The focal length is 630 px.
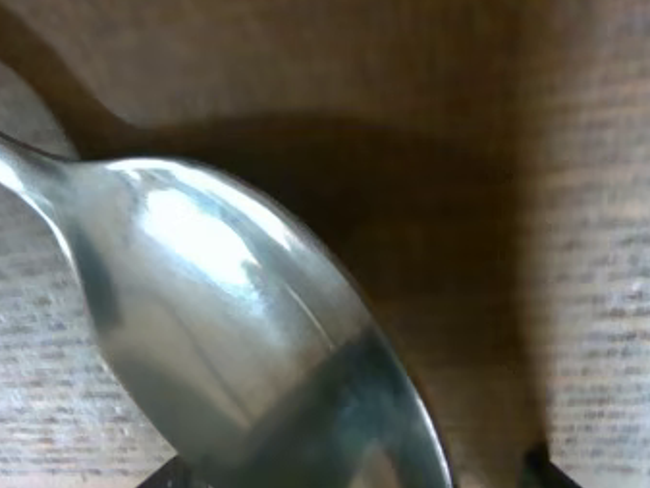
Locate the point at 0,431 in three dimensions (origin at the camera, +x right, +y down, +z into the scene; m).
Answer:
(-0.058, 0.034, 0.115)

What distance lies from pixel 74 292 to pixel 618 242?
0.248 ft

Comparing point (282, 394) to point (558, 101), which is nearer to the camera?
point (558, 101)

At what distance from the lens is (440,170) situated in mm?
73

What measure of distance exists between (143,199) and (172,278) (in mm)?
11

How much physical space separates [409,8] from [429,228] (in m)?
0.025

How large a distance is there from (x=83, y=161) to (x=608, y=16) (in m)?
0.064

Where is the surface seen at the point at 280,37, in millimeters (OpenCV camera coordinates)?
(-5, -23, 70)

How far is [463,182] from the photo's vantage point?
73 millimetres

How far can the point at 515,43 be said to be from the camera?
64mm

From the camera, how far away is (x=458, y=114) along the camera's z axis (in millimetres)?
69

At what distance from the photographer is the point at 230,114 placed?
0.247ft

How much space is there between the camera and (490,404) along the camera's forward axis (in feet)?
0.283

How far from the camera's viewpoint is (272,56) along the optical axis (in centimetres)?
7.1

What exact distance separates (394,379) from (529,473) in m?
0.024

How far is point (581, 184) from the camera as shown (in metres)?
0.069

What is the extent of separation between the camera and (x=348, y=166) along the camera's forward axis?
7.5 cm

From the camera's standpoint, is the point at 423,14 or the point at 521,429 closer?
the point at 423,14

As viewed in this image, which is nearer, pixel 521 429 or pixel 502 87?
pixel 502 87

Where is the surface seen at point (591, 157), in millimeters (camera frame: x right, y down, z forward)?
(29, -10, 68)
